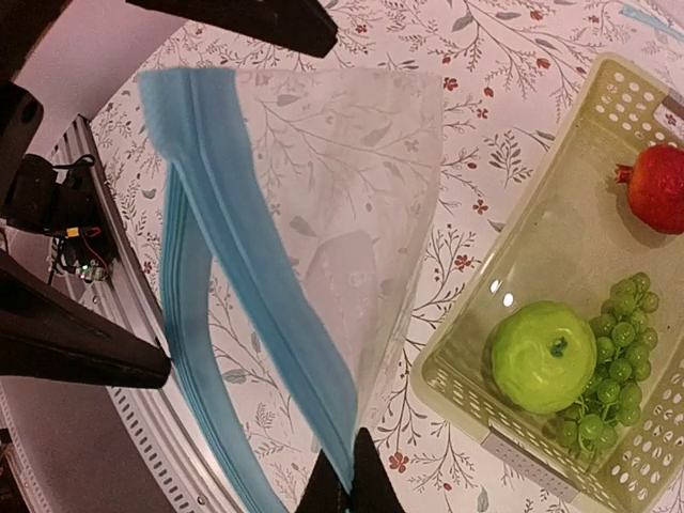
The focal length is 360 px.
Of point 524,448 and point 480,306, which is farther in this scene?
point 480,306

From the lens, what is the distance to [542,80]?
29.4 centimetres

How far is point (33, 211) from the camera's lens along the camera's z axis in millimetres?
309

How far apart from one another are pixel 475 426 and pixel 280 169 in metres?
0.278

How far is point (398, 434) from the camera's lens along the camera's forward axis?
0.276 metres

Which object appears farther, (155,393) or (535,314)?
(155,393)

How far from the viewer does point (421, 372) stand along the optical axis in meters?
0.204

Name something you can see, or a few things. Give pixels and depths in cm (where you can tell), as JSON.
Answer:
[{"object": "metal table rail", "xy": [137, 306], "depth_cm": 37.1}, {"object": "clear zip-top bag", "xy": [342, 182]}]

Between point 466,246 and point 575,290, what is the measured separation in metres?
0.101

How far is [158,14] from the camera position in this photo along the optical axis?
1.461 ft

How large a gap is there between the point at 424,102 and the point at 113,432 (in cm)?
51.6

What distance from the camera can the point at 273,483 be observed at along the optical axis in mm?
295

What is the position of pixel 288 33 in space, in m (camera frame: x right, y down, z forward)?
(-0.017, -0.067, 0.096)

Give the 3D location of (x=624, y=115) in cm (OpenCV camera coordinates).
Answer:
(24.4, -12.0, 23.6)

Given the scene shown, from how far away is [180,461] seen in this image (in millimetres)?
323

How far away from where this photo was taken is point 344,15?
0.370m

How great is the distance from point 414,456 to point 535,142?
293 millimetres
